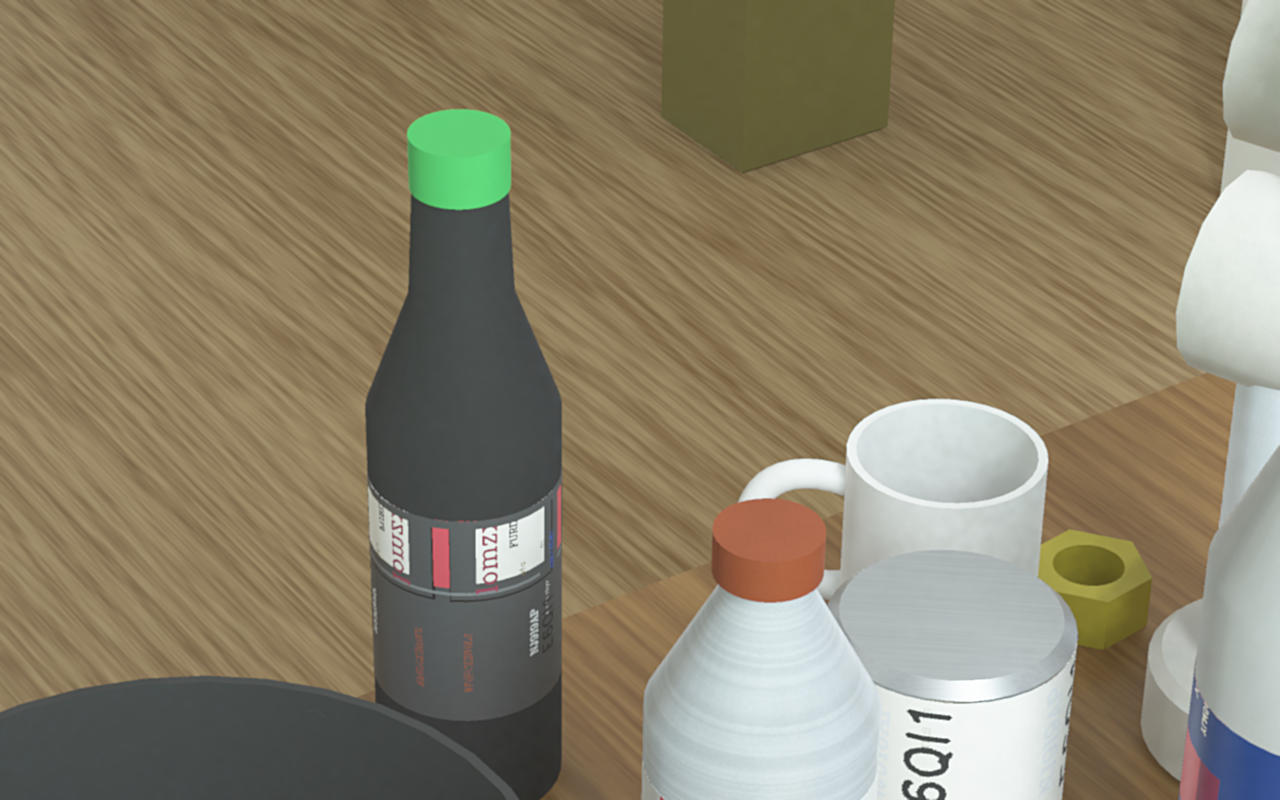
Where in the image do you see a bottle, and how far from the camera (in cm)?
(467,473), 103.6 cm

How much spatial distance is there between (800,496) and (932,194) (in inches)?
17.55

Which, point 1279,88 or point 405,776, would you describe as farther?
point 1279,88

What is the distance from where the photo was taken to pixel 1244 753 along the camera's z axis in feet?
2.966

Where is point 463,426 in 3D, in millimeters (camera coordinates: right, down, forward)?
(-52, 8, 1031)

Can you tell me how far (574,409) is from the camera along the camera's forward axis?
2452mm

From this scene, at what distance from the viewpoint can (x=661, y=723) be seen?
0.932 m

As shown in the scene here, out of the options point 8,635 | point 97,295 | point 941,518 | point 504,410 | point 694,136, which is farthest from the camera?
point 694,136

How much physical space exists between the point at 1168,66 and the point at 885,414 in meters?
1.808

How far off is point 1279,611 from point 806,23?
1865 mm

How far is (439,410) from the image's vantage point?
1.030 metres

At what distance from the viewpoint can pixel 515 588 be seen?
106.4cm

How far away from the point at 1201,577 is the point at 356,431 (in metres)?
1.262

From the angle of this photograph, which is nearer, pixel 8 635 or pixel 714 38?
pixel 8 635

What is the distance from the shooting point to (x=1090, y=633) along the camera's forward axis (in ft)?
3.892

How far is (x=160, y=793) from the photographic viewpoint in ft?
3.260

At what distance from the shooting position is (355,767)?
97.9cm

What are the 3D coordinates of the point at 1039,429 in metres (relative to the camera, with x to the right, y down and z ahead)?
(0.280, 0.021, 2.437)
